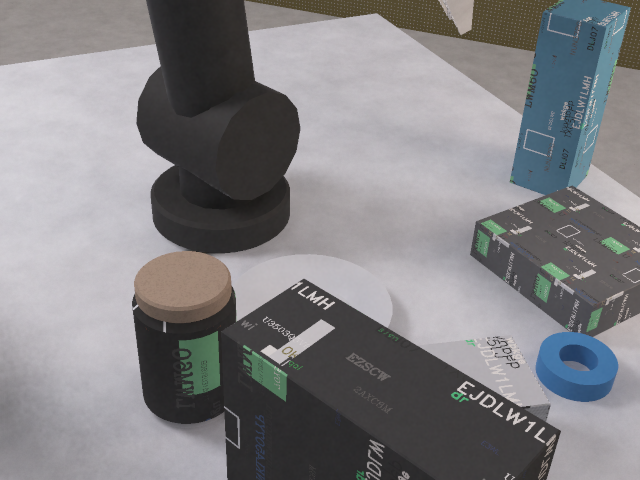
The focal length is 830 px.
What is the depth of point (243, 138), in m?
0.763
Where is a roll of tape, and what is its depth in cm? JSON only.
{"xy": [572, 378], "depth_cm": 67.1}
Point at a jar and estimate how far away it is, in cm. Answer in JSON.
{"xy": [183, 334], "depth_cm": 58.2}
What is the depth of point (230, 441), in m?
0.463
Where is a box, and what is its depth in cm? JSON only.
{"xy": [567, 93], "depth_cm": 86.3}
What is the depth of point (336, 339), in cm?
41.7
